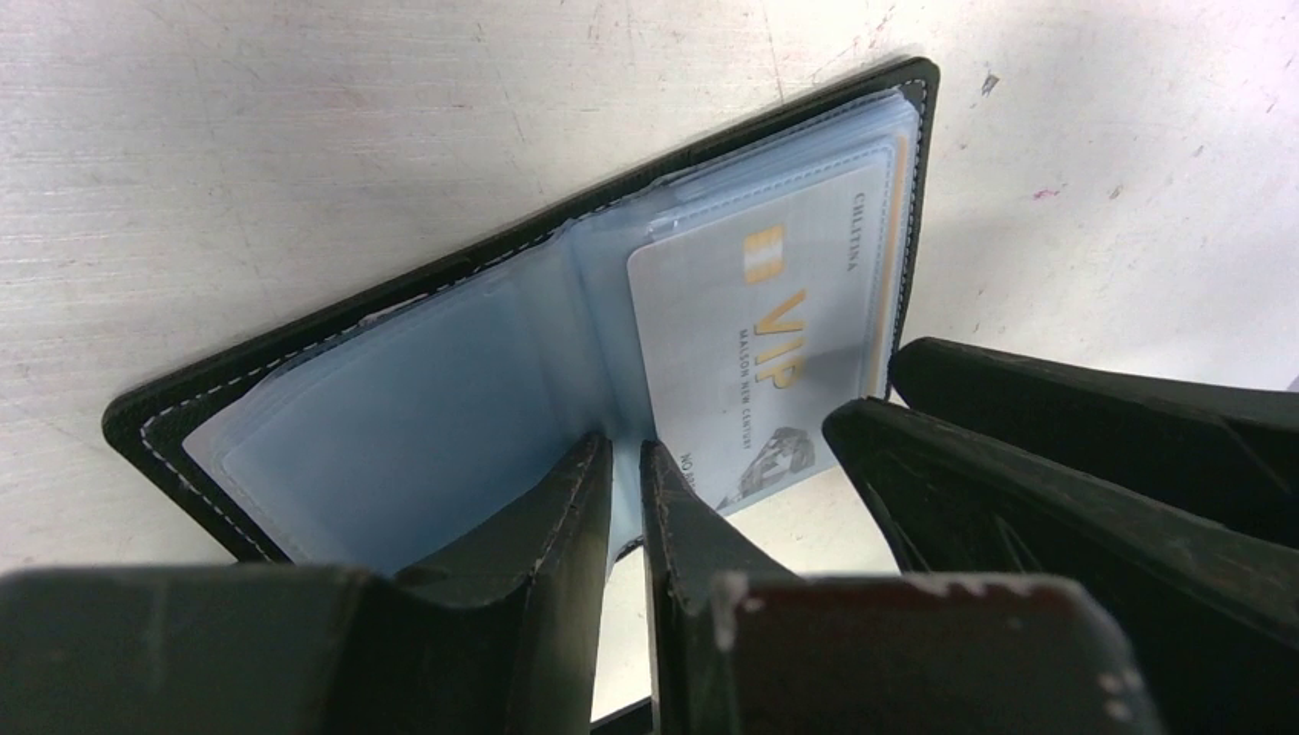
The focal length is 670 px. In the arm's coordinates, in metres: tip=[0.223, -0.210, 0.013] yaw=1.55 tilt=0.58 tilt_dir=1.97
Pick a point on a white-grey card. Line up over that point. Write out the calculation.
White-grey card: at (755, 287)
Spot straight below the gripper: (623, 451)
Gap right in the picture ≈ 0.028 m
Gap up in the picture ≈ 0.037 m
Picture right, in the arm's axes = (cos(yaw), sin(yaw)) = (cos(1.55), sin(1.55)) = (0.021, 1.000)
Picture up, in the arm's axes = (-sin(yaw), cos(yaw)) = (-1.000, 0.021)
Move = gap right × picture right + gap up × picture up = 0.028 × (0.021, 1.000) + 0.037 × (-1.000, 0.021) = (-0.036, 0.029) m
New position = tip + move = (0.223, -0.210) + (-0.036, 0.029) = (0.187, -0.181) m
Length of the move = √((-0.036)² + 0.029²) = 0.046 m
Lined up before moving (within 0.02 m)? 0.046 ≥ 0.02, so no
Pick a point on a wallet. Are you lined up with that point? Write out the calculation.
Wallet: at (679, 313)
Spot straight below the gripper: (623, 451)
Gap right in the picture ≈ 0.011 m
Gap up in the picture ≈ 0.035 m
Picture right, in the arm's axes = (cos(yaw), sin(yaw)) = (cos(1.55), sin(1.55)) = (0.021, 1.000)
Picture up, in the arm's axes = (-sin(yaw), cos(yaw)) = (-1.000, 0.021)
Move = gap right × picture right + gap up × picture up = 0.011 × (0.021, 1.000) + 0.035 × (-1.000, 0.021) = (-0.035, 0.012) m
New position = tip + move = (0.223, -0.210) + (-0.035, 0.012) = (0.188, -0.198) m
Length of the move = √((-0.035)² + 0.012²) = 0.037 m
Lined up (within 0.02 m)? 0.037 ≥ 0.02, so no
